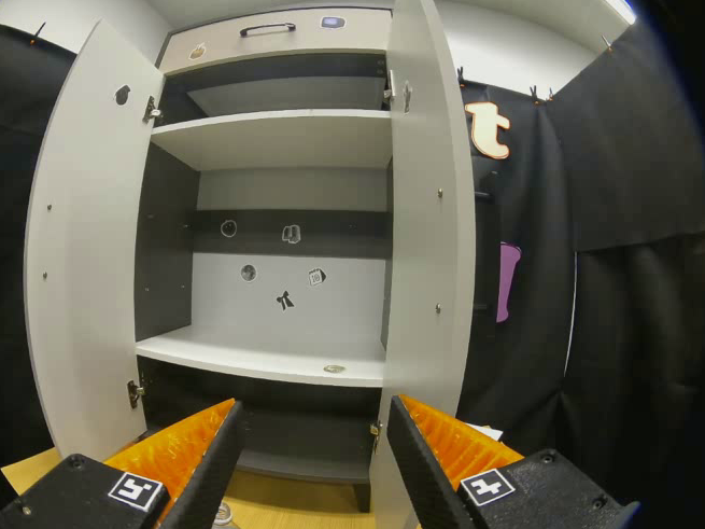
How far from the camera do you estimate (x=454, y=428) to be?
111 mm

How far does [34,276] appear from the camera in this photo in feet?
0.79

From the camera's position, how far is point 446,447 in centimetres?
9.9

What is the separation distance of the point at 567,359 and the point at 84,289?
1.30 meters

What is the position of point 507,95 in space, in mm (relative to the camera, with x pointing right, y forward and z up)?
(601, 905, 715)

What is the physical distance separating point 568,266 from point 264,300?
0.95 meters

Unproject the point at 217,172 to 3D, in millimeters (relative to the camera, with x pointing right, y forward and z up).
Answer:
(-336, 759, 276)

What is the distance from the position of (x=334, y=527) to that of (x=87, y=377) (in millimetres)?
496

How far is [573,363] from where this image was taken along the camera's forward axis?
0.84 m

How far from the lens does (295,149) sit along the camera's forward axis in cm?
62.1

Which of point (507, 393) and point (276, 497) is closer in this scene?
point (276, 497)

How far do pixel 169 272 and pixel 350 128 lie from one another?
0.49 metres

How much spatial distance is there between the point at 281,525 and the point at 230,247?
27.87 inches

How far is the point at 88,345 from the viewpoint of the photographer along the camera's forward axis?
1.148 feet

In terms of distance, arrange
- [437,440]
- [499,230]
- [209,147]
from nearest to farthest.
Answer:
[437,440] < [209,147] < [499,230]

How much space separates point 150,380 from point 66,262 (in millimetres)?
355

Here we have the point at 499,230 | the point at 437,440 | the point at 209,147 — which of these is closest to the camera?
the point at 437,440

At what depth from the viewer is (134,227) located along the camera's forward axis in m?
0.48

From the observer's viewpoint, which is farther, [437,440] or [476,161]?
[476,161]

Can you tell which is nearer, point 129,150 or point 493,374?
point 129,150

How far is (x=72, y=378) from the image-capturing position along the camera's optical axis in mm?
296

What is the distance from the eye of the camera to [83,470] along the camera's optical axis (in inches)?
1.90

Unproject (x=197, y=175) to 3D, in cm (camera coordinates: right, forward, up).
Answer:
(-37.8, 72.3, 26.5)
